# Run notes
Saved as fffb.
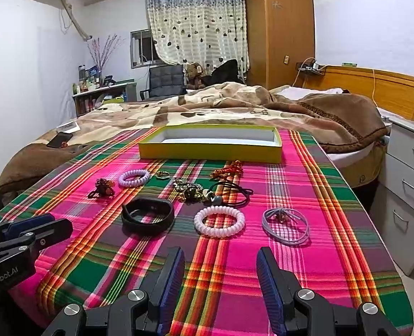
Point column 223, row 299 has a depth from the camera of 0.149 metres.
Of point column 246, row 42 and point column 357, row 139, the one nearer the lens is point column 357, row 139.
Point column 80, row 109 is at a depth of 2.434 metres.
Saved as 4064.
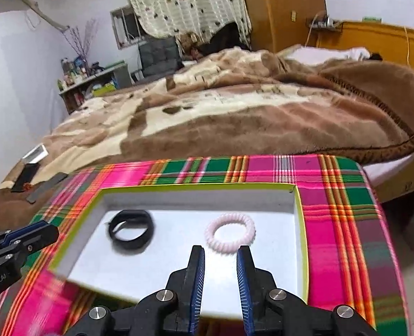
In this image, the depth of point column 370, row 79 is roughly 0.586 metres.
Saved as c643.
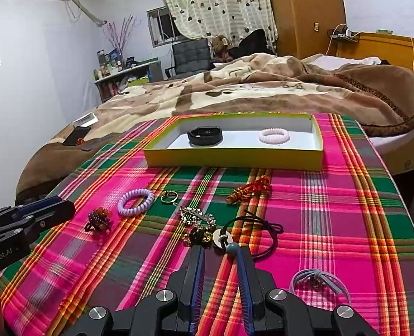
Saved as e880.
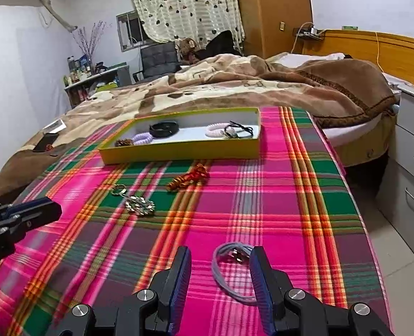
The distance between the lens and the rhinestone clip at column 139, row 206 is 0.259 metres.
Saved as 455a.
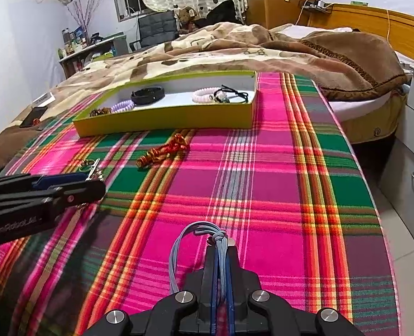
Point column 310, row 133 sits 0.237 metres from the camera.
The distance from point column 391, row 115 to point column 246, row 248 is 0.832 metres.
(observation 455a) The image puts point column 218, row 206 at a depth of 0.172 metres.
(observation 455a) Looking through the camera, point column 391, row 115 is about 0.588 metres away.
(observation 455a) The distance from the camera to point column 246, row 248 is 0.139 metres.
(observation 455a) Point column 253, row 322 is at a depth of 0.061 metres.
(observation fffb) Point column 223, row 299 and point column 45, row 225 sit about 0.159 metres from each other.
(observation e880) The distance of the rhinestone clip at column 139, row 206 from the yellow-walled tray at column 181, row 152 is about 0.115 metres.
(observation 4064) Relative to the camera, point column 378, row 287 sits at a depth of 0.139 metres.
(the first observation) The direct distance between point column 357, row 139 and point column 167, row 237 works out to 0.880 metres.
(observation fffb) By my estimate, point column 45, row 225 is 0.143 metres from the camera.
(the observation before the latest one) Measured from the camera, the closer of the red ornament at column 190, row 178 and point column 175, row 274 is point column 175, row 274.
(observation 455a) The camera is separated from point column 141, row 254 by 0.145 metres.
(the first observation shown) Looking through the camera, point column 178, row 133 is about 0.565 metres away.
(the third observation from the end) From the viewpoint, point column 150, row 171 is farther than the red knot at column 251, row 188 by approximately 0.096 metres.
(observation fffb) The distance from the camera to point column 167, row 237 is 0.222 metres.
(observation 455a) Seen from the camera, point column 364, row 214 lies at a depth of 0.141 metres.
